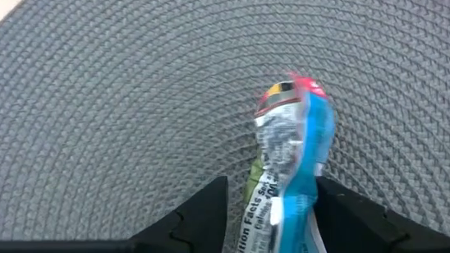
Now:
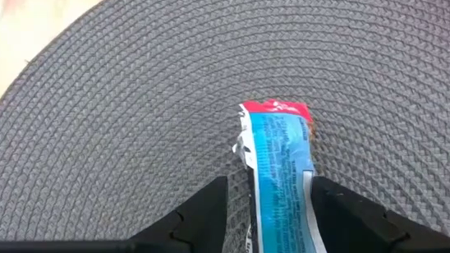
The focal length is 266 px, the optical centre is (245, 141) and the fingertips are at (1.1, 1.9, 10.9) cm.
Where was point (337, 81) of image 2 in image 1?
[325, 48]
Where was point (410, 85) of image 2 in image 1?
[402, 52]
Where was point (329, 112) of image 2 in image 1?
[318, 80]
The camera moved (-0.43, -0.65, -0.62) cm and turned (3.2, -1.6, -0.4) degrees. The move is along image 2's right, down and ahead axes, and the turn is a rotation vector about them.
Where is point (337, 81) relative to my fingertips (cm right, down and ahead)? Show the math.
In image 1: (325, 48)
Lens distortion: small
Without the rotation = (325, 48) rotated by (-3.2, 1.6, 0.4) degrees = (332, 64)
Shift in y = 64 − 81 = -17 px
Pixels from centre = 64 − 141 = -77 px
Depth = (focal length × move down − pixels from centre × move ahead) / shift = (266 × (-0.65) − (-77) × (-0.62)) / (-17) = (-172.9 − 47.74) / (-17) = -220.64 / (-17) = 13.0 cm
Right of the camera = (x − centre x) × depth / focal length = (337 − 245) × 13.0 / 266 = 4.5 cm
Down from the camera = (y − centre y) × depth / focal length = (81 − 141) × 13.0 / 266 = -2.9 cm
From the fingertips = (right, down, depth) − fingertips = (4.5, -2.9, 13.0) − (1.1, 1.9, 10.9) = (3.4, -4.8, 2.1) cm
Between the fingers? no
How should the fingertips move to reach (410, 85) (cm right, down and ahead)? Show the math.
In image 1: (402, 52)
Lens distortion: small
Without the rotation = (402, 52) rotated by (-3.2, 1.6, 0.4) degrees = (410, 68)
Shift in y = 68 − 85 = -17 px
Pixels from centre = 68 − 141 = -73 px
Depth = (focal length × move down − pixels from centre × move ahead) / shift = (266 × (-0.65) − (-73) × (-0.62)) / (-17) = (-172.9 − 45.26) / (-17) = -218.16 / (-17) = 12.8 cm
Right of the camera = (x − centre x) × depth / focal length = (410 − 245) × 12.8 / 266 = 7.9 cm
Down from the camera = (y − centre y) × depth / focal length = (85 − 141) × 12.8 / 266 = -2.7 cm
From the fingertips = (right, down, depth) − fingertips = (7.9, -2.7, 12.8) − (1.1, 1.9, 10.9) = (6.8, -4.6, 1.9) cm
Between the fingers? no
